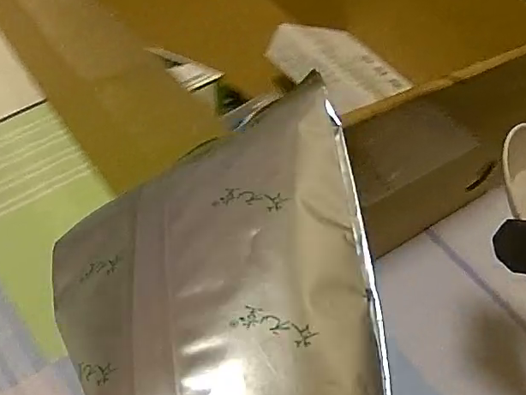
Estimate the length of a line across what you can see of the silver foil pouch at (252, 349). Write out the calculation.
Physical span ≈ 6.1 cm
Edges: (82, 385), (381, 322)
Apparent span = √((381 − 82)² + (385 − 322)²) = 306 px
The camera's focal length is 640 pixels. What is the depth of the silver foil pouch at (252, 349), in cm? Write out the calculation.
Depth = focal length × physical span / apparent span = 640 × 6.1 / 306 = 12.8 cm
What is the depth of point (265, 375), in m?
0.116
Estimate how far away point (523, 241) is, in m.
0.201
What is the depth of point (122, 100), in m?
0.283
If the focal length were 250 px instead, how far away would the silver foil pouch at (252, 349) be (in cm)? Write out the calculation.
Depth = focal length × physical span / apparent span = 250 × 6.1 / 306 = 5.0 cm
